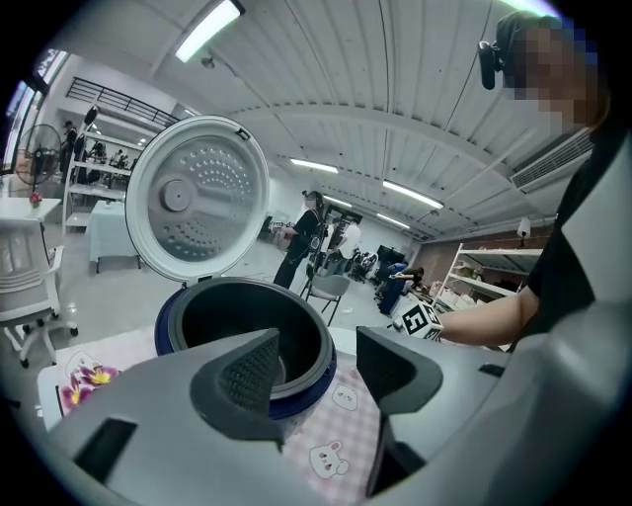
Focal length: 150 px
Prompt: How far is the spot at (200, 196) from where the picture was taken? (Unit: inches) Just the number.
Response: 7.4

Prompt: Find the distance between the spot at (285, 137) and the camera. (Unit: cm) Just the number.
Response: 285.3

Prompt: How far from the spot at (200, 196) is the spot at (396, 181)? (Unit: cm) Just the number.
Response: 388.5

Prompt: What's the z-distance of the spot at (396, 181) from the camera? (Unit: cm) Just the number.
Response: 302.6

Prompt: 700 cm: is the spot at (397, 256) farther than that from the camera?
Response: No

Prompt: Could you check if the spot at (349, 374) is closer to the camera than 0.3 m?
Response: No

